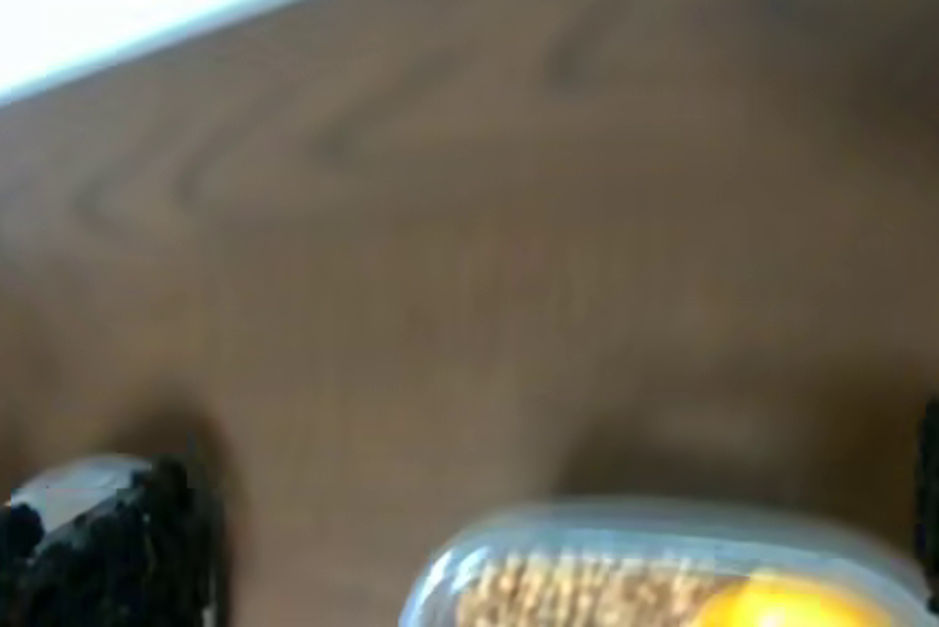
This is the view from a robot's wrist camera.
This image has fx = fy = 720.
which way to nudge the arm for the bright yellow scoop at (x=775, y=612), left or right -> right
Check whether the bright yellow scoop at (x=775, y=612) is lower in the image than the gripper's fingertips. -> yes
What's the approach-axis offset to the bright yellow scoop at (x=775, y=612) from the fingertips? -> 0.057 meters
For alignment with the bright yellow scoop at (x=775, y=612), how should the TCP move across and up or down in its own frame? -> right 0.063 meters, then down 0.092 meters
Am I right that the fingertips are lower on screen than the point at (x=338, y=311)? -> yes
